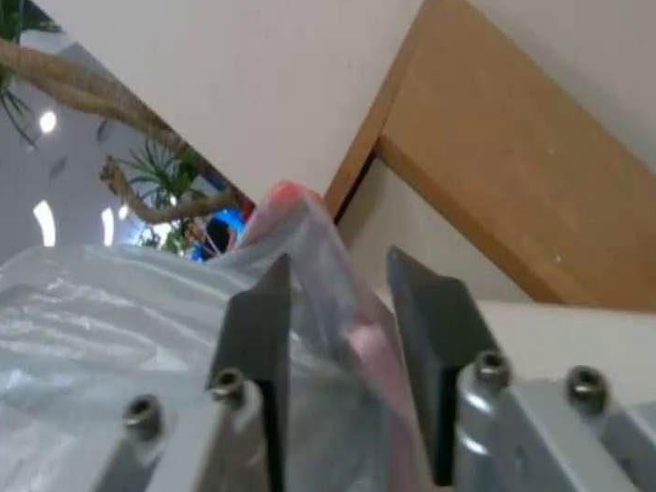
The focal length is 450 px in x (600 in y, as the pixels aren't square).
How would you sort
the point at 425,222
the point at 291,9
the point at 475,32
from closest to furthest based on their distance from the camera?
1. the point at 425,222
2. the point at 475,32
3. the point at 291,9

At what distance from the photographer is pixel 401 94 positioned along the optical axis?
338 mm

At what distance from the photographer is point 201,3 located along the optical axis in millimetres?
691

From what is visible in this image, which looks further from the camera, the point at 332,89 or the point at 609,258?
the point at 332,89

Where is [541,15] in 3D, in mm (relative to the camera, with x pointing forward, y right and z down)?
(563, 262, -213)

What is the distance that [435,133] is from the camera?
1.091 ft

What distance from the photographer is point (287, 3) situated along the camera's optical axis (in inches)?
25.57

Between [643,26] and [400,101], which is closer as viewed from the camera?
[400,101]

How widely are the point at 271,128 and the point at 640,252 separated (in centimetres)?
52.4

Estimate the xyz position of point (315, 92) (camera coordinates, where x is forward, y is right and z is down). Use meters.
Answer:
(0.696, -0.019, -0.178)

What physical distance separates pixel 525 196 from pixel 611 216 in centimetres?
12.6

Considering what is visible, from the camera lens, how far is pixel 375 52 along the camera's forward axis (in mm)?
641

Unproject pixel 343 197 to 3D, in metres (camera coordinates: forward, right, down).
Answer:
(0.307, 0.010, -0.025)

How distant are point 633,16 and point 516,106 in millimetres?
221

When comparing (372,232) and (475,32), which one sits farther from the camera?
(475,32)

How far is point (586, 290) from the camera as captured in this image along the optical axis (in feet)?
1.075

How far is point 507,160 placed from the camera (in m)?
0.369

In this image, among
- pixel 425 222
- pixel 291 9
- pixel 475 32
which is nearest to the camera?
pixel 425 222

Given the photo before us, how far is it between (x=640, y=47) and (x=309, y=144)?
448 mm

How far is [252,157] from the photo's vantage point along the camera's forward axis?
0.787 metres

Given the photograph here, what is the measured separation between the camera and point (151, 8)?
724 mm

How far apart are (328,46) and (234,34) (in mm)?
153

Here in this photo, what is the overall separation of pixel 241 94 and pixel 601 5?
0.506 meters
